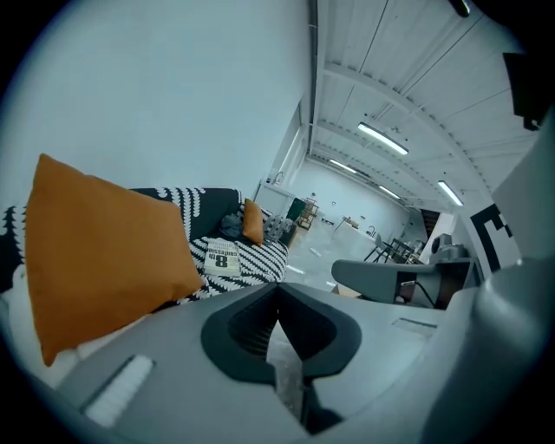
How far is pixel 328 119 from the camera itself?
2.722 meters

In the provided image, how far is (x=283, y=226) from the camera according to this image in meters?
1.124

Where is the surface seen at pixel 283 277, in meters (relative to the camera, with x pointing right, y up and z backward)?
(0.038, -0.366, -0.775)

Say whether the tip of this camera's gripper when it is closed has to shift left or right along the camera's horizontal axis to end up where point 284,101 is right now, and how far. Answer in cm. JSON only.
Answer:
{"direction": "right", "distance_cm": 8.0}

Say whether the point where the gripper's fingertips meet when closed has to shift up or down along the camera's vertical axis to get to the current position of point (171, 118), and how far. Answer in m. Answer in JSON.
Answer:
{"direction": "up", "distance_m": 0.454}

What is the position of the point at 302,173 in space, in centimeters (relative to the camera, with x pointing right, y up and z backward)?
(97.6, 180.0, -487.3)

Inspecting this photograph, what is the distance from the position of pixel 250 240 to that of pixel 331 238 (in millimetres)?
3232

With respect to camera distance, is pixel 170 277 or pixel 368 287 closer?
pixel 368 287

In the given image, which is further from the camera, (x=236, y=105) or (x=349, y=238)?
(x=349, y=238)

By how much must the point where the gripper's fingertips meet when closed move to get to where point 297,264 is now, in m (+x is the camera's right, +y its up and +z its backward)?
(0.253, -0.533, -1.539)

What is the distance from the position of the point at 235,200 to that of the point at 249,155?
44.1 cm

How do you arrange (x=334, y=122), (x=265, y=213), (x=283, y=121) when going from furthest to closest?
(x=334, y=122) → (x=283, y=121) → (x=265, y=213)

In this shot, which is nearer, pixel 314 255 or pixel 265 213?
pixel 265 213

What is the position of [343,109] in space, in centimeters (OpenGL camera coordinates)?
(140.3, 230.8, -209.3)

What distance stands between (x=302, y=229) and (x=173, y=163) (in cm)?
306.8

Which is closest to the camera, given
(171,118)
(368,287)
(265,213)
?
(368,287)

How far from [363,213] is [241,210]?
5.039 m

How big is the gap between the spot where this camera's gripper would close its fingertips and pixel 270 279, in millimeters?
549

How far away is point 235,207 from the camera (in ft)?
3.583

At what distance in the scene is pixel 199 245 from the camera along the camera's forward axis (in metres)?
0.670

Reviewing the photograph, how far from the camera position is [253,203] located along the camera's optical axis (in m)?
1.024

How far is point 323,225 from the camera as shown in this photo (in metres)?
4.688

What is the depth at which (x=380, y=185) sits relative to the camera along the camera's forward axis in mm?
4320

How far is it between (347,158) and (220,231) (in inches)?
203.71

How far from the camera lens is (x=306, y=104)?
2093mm

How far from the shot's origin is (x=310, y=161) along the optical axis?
187.38 inches

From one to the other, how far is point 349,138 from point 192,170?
3729 mm
